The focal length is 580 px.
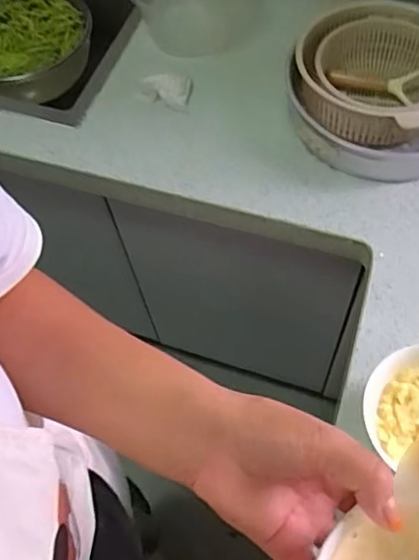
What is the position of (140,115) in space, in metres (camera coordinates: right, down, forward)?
(-0.095, -0.226, 0.789)

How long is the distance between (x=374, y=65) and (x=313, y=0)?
204mm

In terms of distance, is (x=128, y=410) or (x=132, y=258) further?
(x=132, y=258)

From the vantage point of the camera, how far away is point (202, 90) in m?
0.796

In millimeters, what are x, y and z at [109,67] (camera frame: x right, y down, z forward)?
(-146, -309, 833)

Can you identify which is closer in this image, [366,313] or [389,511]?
[389,511]

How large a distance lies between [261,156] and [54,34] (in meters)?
0.498

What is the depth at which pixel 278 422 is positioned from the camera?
0.302 metres

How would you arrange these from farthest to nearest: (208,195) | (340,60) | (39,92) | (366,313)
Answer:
(39,92)
(340,60)
(208,195)
(366,313)

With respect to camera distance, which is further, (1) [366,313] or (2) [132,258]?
(2) [132,258]

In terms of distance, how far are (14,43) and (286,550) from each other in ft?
3.133

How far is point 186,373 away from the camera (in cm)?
33.6

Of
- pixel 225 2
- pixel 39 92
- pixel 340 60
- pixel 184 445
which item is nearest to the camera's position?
pixel 184 445

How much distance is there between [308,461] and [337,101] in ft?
1.677

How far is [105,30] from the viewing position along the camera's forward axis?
104.3 cm

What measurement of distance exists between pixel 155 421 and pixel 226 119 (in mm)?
540

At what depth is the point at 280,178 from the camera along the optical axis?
28.75 inches

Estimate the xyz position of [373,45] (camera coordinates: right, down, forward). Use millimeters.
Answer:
(224, -321, 772)

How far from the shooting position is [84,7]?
40.02 inches

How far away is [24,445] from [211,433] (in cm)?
9.1

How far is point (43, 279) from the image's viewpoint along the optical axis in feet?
1.281

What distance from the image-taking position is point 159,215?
31.93 inches

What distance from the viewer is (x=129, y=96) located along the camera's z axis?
797mm
